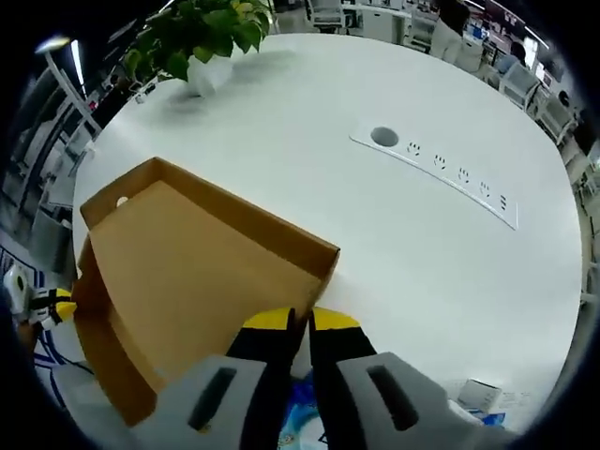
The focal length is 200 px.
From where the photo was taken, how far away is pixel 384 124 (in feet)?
0.83

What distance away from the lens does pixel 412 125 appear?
9.76 inches

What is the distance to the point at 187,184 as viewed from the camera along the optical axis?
210mm

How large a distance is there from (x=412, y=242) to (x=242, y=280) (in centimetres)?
17.2

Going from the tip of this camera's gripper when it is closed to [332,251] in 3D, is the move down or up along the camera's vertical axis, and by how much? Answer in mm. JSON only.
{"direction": "up", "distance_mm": 33}

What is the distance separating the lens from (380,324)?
0.519 feet

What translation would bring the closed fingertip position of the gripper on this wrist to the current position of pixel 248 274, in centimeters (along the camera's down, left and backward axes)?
(-0.9, 5.7, -3.8)

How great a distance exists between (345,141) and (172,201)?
0.24 meters

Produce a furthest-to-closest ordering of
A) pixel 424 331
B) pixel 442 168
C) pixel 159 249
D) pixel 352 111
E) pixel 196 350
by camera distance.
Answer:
pixel 352 111 → pixel 442 168 → pixel 159 249 → pixel 424 331 → pixel 196 350

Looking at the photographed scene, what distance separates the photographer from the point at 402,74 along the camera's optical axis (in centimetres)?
32.0

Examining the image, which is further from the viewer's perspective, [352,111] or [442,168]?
[352,111]

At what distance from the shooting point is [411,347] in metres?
0.14

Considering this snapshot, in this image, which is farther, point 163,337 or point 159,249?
point 159,249

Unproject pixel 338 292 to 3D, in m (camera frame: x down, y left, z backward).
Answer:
(0.068, -0.036, -0.177)

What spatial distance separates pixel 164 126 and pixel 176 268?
1.415 feet

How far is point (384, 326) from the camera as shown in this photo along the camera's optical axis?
15.6 centimetres

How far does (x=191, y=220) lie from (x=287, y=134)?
0.587 feet

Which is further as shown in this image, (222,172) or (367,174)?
(222,172)

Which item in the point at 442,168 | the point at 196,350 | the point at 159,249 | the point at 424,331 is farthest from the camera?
the point at 442,168

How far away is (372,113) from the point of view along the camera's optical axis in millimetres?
267

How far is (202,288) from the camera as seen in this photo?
0.507 feet

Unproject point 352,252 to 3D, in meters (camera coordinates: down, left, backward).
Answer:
(0.031, -0.052, -0.191)

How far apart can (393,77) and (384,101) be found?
0.420 feet

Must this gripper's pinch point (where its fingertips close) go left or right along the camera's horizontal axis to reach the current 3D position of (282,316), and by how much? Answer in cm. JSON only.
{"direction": "left", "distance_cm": 2.1}

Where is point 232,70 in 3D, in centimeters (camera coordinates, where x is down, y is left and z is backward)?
(-40.6, 18.6, -39.2)

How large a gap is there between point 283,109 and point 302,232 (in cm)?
25.2

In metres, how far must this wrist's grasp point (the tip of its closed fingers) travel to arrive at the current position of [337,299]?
0.06
